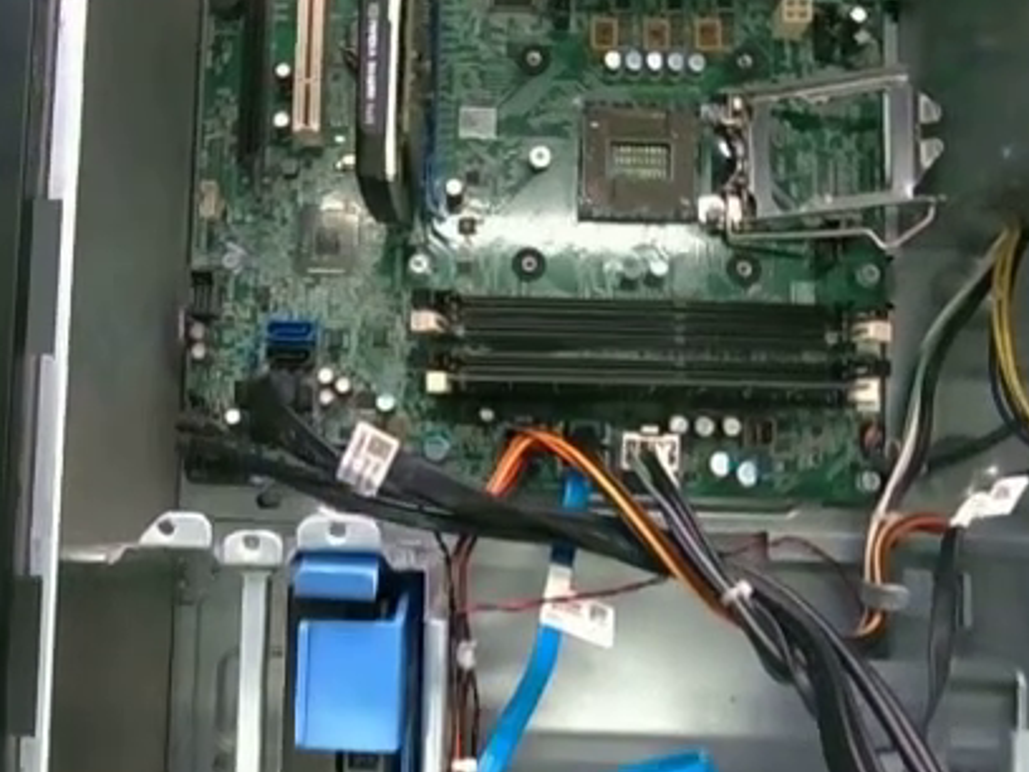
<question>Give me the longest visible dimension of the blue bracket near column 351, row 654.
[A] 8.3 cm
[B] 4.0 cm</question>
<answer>[B] 4.0 cm</answer>
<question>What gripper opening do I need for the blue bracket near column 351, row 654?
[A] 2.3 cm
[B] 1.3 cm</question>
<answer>[A] 2.3 cm</answer>
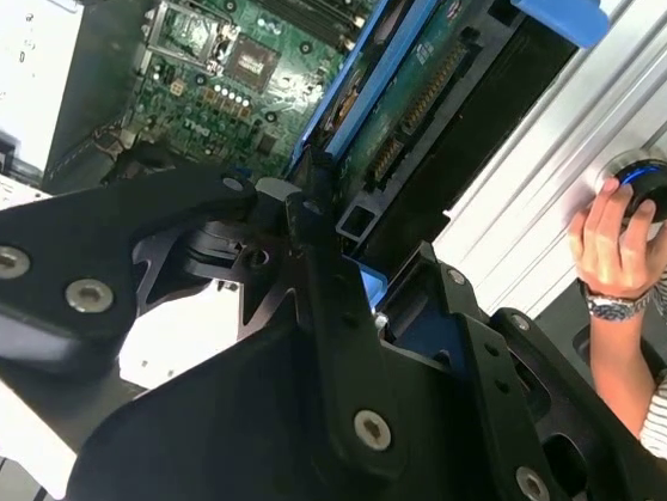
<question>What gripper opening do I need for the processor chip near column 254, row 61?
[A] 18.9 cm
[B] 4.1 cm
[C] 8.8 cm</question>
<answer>[B] 4.1 cm</answer>
